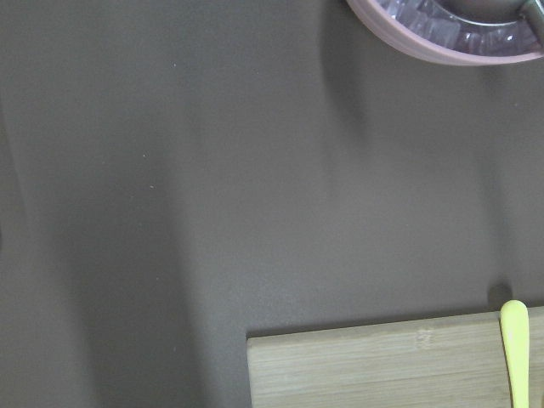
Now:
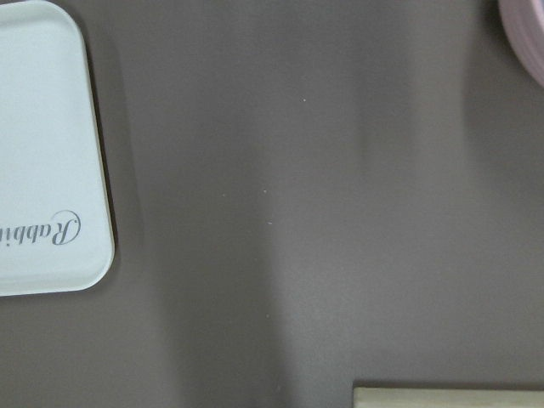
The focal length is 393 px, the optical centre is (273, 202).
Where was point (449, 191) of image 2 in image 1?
[314, 142]
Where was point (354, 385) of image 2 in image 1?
[248, 336]
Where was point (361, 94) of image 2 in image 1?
[225, 56]
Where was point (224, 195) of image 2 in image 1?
[103, 161]
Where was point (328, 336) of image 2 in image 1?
[218, 290]
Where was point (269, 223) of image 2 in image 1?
[150, 185]
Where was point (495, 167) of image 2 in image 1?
[352, 116]
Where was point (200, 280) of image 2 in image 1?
[86, 249]
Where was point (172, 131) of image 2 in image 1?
[44, 101]
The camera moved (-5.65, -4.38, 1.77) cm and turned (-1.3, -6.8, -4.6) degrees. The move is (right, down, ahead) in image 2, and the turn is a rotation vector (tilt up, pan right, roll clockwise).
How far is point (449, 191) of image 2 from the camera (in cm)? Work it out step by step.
Same point in image 1: (314, 142)
Lens distortion: small
Corrected for the turn = (314, 142) rotated by (1.3, 6.8, 4.6) degrees = (367, 137)
Disparity in x = 367 − 449 = -82 px
Pixels from centre = 367 − 273 = 94 px
Depth = (focal length × move right − pixels from centre × move ahead) / disparity = (393 × (-5.65) − 94 × 1.77) / (-82) = (-2220.45 − 166.38) / (-82) = -2386.83 / (-82) = 29.1 cm
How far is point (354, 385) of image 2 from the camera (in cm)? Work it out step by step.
Same point in image 1: (248, 336)
Lens distortion: small
Corrected for the turn = (248, 336) rotated by (1.3, 6.8, 4.6) degrees = (284, 325)
Disparity in x = 284 − 354 = -70 px
Pixels from centre = 284 − 273 = 11 px
Depth = (focal length × move right − pixels from centre × move ahead) / disparity = (393 × (-5.65) − 11 × 1.77) / (-70) = (-2220.45 − 19.47) / (-70) = -2239.92 / (-70) = 32.0 cm
